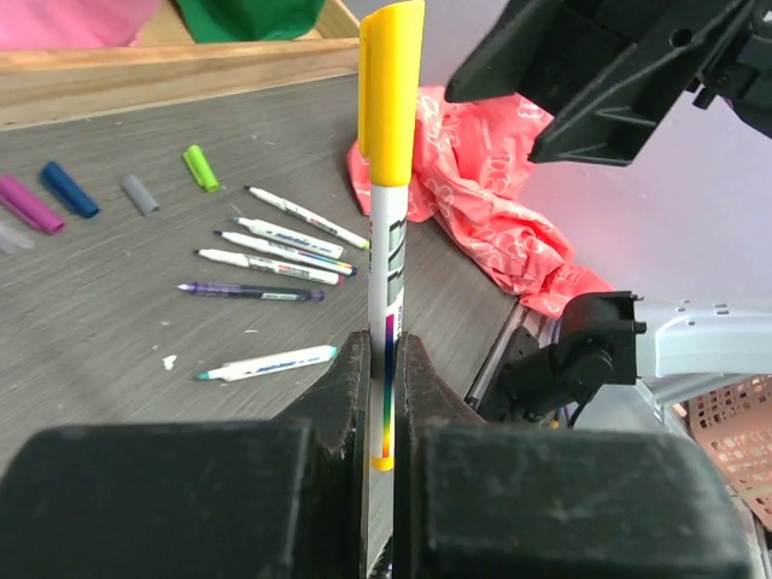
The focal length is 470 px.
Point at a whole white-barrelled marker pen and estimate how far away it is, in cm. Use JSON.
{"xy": [261, 228], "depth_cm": 39.9}
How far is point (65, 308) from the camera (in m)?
0.28
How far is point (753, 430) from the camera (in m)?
0.68
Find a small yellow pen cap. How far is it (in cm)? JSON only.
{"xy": [392, 30], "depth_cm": 10.3}
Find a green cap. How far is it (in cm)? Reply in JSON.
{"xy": [194, 157], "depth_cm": 39.0}
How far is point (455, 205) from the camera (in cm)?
54.8
